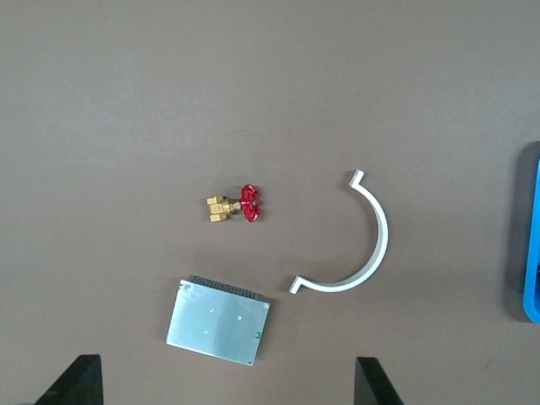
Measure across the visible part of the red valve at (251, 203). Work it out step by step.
Physical span ≈ 4.9 cm
Opposite edges: (251, 185), (251, 221)
Apparent span = 221 - 185 = 36 px
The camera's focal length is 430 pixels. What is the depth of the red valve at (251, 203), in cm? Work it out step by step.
Distance from the camera = focal length * physical span / apparent span = 430 * 4.9 / 36 = 58.5 cm
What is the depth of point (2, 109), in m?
0.62
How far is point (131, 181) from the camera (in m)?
0.63
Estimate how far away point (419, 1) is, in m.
0.59
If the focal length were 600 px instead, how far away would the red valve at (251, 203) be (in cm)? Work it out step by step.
Distance from the camera = focal length * physical span / apparent span = 600 * 4.9 / 36 = 81.7 cm
